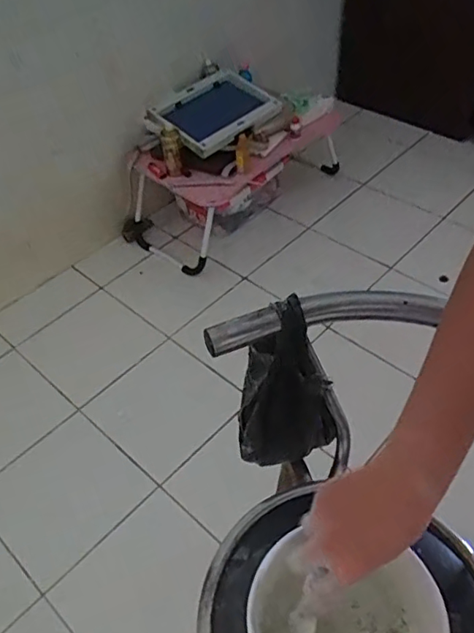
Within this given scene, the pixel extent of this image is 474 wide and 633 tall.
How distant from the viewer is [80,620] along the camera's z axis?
3.452 ft

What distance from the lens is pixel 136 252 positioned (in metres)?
1.869

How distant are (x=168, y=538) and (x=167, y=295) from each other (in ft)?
2.351

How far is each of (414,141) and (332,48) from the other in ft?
1.965

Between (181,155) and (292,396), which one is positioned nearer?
(292,396)

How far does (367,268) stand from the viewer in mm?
1959

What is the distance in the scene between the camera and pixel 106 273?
177.5 centimetres

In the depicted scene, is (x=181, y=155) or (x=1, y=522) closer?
(x=1, y=522)

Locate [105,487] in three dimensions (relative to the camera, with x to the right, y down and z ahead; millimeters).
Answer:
(-360, 466, 1492)

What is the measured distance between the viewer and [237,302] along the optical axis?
5.483 feet

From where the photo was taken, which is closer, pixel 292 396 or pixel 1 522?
pixel 292 396

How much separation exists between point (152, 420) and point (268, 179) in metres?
0.962

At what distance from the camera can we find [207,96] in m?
1.825

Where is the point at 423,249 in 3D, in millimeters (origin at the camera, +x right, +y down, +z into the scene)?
(622, -222, 1840)

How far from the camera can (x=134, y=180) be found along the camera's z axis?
1802mm

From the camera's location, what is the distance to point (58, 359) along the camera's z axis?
56.96 inches

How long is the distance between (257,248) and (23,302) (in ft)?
2.475

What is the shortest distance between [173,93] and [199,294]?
28.68 inches

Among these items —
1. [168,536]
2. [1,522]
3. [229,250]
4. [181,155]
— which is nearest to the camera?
[168,536]

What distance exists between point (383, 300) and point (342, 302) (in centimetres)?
4.4

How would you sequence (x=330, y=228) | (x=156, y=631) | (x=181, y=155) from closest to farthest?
(x=156, y=631) → (x=181, y=155) → (x=330, y=228)

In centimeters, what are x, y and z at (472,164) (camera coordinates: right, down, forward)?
(92.7, -59.7, 219.0)

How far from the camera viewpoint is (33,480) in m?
1.392
